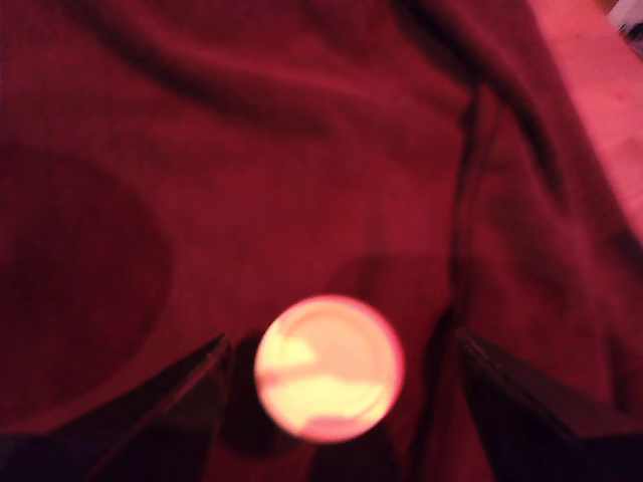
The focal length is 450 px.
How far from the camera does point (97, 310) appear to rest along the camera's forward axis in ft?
0.444

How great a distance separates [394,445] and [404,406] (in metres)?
0.013

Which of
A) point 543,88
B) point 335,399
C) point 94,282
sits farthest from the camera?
point 543,88

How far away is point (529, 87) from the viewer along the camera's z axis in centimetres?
22.5

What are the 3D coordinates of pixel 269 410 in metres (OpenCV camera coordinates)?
(-0.013, 0.039, 0.108)

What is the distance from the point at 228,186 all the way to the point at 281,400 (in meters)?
0.089

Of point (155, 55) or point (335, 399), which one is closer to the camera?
point (335, 399)

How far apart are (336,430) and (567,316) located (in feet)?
0.421

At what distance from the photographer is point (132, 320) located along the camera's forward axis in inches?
5.41

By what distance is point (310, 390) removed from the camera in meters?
0.109

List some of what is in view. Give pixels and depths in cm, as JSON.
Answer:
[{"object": "capsule", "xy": [330, 369], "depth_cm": 11.2}]

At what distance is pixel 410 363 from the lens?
0.163m

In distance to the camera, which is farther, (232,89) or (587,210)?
(587,210)

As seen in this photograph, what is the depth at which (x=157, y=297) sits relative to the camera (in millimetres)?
143

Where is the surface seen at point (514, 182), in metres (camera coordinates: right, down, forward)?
(0.087, -0.029, 0.209)

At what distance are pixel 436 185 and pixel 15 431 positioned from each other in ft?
0.581

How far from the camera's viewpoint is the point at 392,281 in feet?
0.577

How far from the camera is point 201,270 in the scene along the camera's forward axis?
152 mm
